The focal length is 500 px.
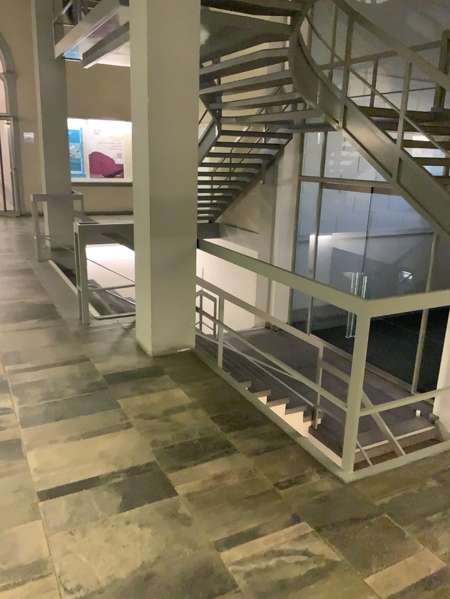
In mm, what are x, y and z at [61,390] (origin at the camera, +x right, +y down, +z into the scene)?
(-1050, 631, 3211)

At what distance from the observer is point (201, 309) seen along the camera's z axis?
12.7 feet

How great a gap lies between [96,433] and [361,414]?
142cm

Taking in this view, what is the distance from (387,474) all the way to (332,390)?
1.56ft

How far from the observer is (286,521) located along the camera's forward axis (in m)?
2.11

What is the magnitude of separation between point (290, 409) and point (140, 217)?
1.70 metres

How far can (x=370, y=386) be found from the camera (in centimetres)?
268

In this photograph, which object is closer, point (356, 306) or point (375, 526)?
point (375, 526)

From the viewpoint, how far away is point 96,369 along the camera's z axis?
11.7 ft

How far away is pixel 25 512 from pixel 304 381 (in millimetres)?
1498

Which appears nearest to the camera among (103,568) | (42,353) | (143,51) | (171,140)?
(103,568)

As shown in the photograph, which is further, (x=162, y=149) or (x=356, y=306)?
(x=162, y=149)

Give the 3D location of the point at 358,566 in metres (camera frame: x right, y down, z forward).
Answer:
(0.51, 1.04, 1.90)

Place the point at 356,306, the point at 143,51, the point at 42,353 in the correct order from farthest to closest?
the point at 42,353, the point at 143,51, the point at 356,306

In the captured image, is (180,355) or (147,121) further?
(180,355)

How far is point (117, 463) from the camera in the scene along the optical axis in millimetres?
2475

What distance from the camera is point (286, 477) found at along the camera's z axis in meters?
2.41

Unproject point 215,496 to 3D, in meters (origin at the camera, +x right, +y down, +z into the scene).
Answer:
(-0.04, 0.92, 2.26)

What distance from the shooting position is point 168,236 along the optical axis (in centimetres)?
362

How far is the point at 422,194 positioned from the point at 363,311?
8.86ft

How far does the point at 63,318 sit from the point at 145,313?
1233 millimetres

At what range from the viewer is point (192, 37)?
3369 millimetres

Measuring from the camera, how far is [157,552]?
194 centimetres
